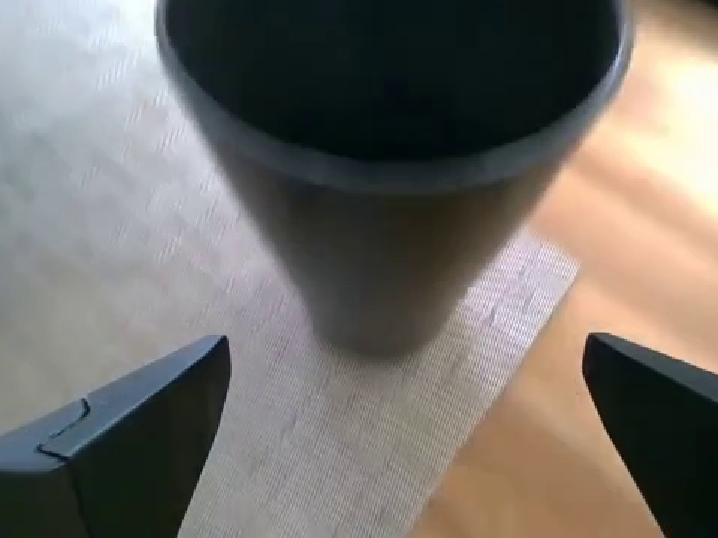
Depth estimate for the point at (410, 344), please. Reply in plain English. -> Close to 0.165 m.
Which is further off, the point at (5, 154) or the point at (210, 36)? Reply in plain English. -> The point at (5, 154) is the farther one.
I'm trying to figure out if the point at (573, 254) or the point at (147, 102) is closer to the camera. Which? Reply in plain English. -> The point at (573, 254) is closest.
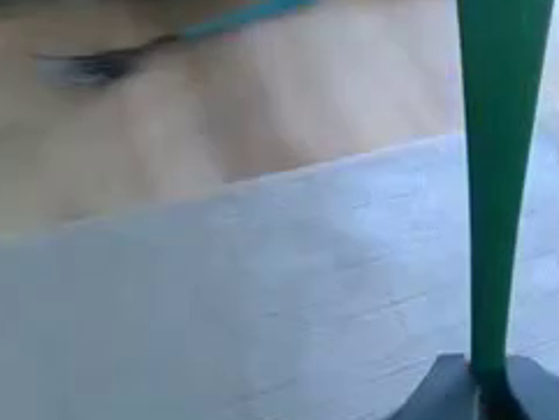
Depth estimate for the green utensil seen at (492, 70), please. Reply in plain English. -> Close to 0.076 m.
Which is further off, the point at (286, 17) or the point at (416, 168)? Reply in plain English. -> The point at (286, 17) is the farther one.
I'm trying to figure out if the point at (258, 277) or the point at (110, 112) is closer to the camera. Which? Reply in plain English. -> The point at (258, 277) is closest.
